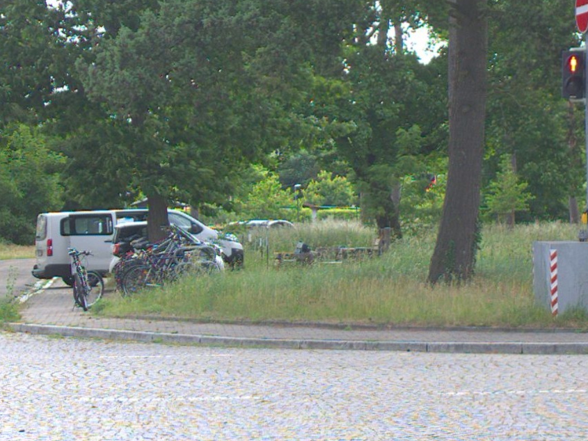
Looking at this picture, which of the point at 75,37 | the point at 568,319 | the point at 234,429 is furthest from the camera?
the point at 75,37

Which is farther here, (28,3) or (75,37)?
(28,3)

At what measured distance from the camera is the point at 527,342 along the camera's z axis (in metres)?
27.7

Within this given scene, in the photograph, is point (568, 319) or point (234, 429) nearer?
point (234, 429)

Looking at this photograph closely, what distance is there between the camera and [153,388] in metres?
20.9

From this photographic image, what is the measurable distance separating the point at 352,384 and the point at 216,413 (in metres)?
2.91

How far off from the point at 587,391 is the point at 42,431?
522 centimetres

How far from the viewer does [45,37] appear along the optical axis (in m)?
49.6

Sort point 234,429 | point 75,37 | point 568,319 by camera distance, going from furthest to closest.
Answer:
point 75,37 > point 568,319 > point 234,429

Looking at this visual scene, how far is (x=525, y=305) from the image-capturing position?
31.1m

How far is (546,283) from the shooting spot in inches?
1441

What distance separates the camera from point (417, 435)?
16443 mm

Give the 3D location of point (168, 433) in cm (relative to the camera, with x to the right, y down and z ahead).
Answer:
(-89, 149, 1680)

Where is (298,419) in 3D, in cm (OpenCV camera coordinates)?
(3, 148, 1784)

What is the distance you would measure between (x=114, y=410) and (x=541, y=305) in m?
12.7

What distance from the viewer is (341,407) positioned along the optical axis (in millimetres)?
18855

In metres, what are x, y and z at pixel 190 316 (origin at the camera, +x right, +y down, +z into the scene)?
(-1.47, 1.36, 33.81)

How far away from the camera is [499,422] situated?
17.4m

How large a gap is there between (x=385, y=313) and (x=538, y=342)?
13.5 feet

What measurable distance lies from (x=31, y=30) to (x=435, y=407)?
31867 millimetres

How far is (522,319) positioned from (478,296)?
3.51ft

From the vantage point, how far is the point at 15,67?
48539 mm
